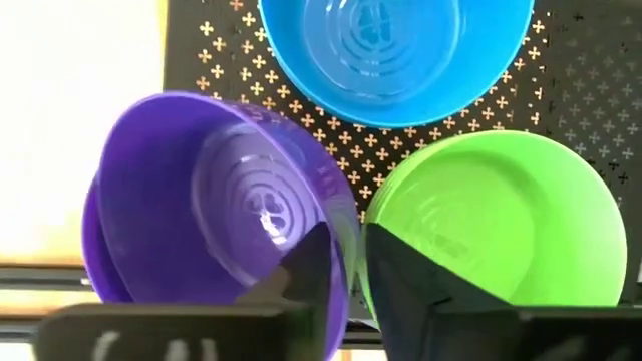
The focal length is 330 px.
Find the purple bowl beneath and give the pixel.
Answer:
(95, 255)

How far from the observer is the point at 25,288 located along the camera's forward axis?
0.312 metres

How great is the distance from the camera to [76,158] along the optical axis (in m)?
0.317

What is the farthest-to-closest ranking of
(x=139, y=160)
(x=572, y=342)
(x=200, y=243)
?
(x=200, y=243)
(x=139, y=160)
(x=572, y=342)

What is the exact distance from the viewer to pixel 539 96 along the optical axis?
216mm

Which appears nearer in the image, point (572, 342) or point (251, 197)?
point (572, 342)

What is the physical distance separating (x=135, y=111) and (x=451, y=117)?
0.179 metres

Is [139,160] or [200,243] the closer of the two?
[139,160]

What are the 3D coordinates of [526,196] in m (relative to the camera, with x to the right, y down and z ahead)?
(0.120, 0.008, 0.190)

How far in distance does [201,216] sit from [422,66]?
0.154 metres

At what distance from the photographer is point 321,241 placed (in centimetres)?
8.8

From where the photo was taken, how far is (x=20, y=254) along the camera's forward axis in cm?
31.6

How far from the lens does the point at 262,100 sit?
7.90 inches

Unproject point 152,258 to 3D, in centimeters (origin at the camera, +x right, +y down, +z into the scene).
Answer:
(-7.5, 3.3, 14.2)

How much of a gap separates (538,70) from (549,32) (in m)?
0.025

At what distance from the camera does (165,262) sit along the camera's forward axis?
145 millimetres

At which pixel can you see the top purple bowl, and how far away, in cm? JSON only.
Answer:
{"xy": [212, 202], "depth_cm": 15.3}

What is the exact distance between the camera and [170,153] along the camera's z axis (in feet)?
0.452

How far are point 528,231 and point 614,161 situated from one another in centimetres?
9.0
